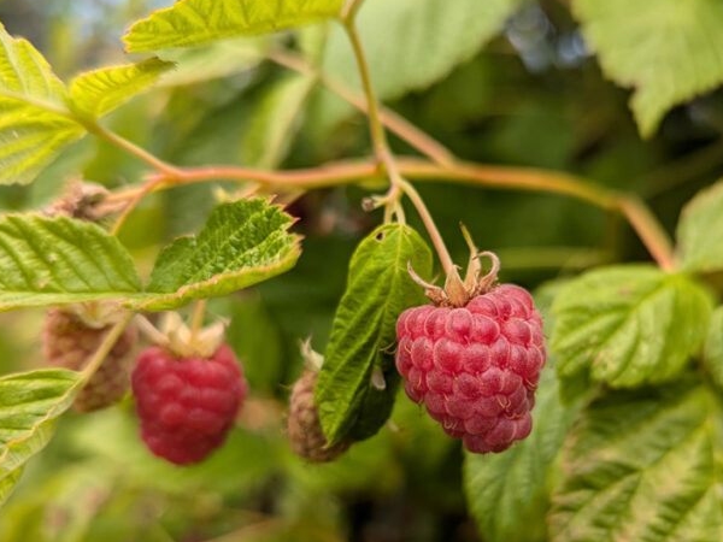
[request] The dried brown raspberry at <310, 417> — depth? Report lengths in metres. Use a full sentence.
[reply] The camera sees the dried brown raspberry at <310, 417> at a depth of 0.134 metres.
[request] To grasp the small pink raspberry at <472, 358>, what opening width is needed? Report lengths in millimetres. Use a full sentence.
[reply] For the small pink raspberry at <472, 358>, the width is 17 millimetres.
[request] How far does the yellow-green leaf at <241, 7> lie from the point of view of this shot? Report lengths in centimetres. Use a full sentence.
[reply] The depth of the yellow-green leaf at <241, 7> is 12.3 centimetres.
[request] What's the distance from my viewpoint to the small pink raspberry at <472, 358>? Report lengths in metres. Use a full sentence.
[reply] From the lens, the small pink raspberry at <472, 358> is about 0.119 metres away.
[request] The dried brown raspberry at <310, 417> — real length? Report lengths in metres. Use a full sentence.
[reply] The estimate for the length of the dried brown raspberry at <310, 417> is 0.014 metres.
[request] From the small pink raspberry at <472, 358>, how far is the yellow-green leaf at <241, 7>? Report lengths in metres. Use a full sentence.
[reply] The estimated distance from the yellow-green leaf at <241, 7> to the small pink raspberry at <472, 358> is 0.048 metres.
